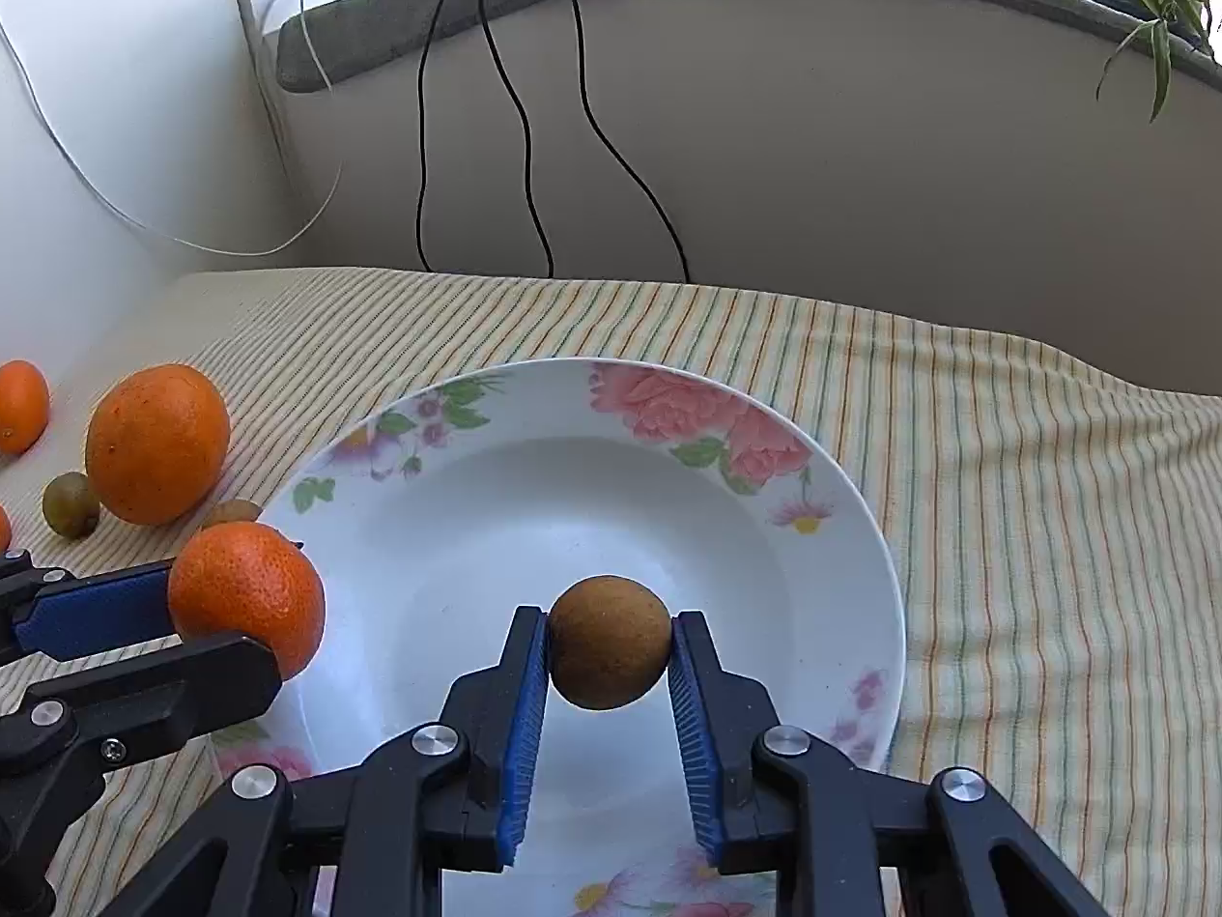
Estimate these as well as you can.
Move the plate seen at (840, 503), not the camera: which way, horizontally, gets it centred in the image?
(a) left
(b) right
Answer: (a)
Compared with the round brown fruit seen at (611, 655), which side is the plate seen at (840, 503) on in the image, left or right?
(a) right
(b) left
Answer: (a)
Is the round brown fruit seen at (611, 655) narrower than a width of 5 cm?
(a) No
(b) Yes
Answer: (b)
